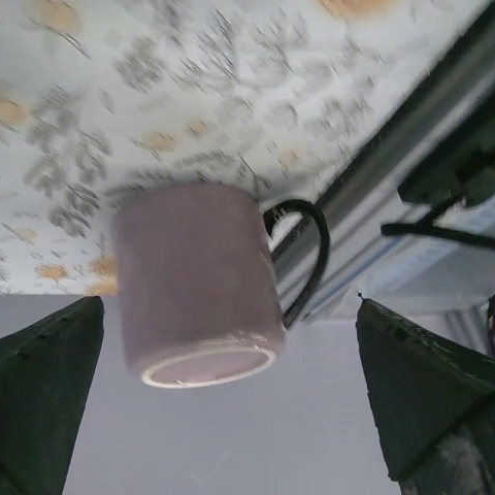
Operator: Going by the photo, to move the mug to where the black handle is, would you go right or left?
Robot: Right.
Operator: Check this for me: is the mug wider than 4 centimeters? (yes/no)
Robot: Yes.
